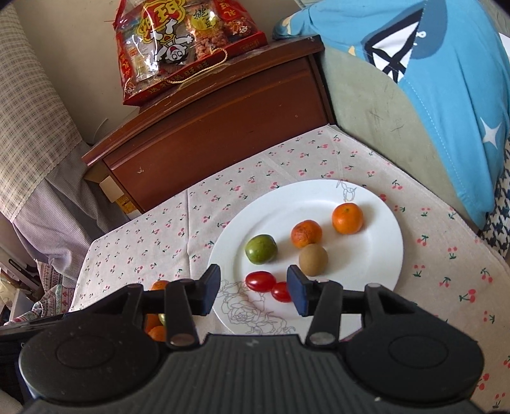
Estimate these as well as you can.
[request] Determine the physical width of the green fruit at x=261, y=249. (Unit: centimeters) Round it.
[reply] 3
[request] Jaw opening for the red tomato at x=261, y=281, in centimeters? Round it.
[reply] 2
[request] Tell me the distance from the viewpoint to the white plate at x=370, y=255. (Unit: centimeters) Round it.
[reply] 20
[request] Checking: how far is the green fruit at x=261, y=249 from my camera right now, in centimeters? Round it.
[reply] 23
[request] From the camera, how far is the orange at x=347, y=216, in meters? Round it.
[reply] 0.21
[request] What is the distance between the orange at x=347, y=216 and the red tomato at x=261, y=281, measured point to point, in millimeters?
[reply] 102
